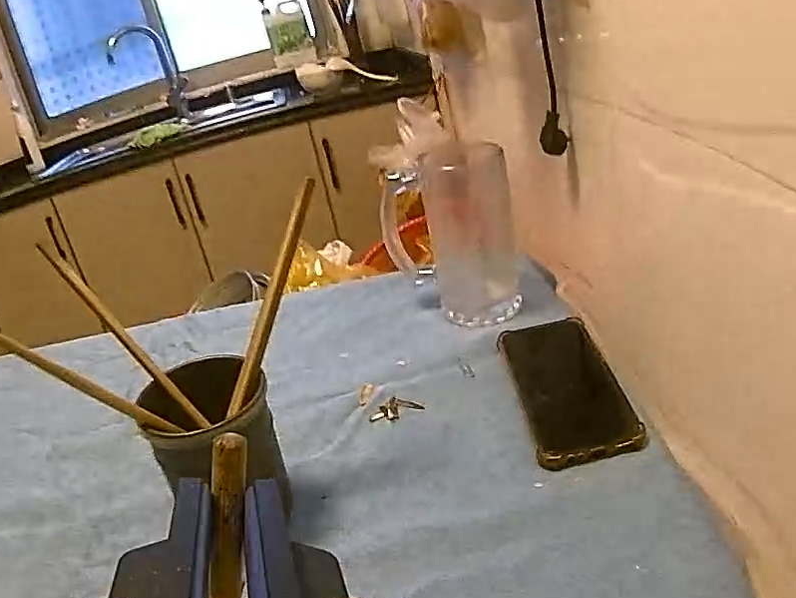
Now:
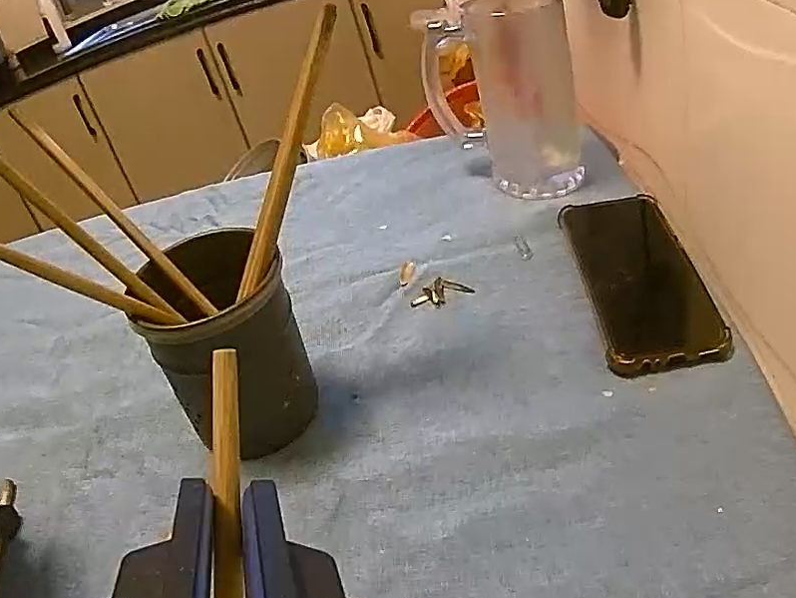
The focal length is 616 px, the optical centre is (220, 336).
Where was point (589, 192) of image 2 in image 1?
[524, 318]
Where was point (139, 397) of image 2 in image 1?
[133, 499]
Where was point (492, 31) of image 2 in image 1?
[442, 181]
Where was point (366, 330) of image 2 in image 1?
[332, 443]
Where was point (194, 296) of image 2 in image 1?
[190, 410]
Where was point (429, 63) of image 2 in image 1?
[387, 204]
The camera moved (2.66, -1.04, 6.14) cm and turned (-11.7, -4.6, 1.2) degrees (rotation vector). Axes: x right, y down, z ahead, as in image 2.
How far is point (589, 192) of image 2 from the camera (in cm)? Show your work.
Match in image 1: (524, 318)
Lens distortion: too large to triangulate
Depth by eye ≈ 40.2 cm
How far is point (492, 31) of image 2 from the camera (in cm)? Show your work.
Match in image 1: (442, 181)
Lens distortion: too large to triangulate
Depth by eye ≈ 35.8 cm
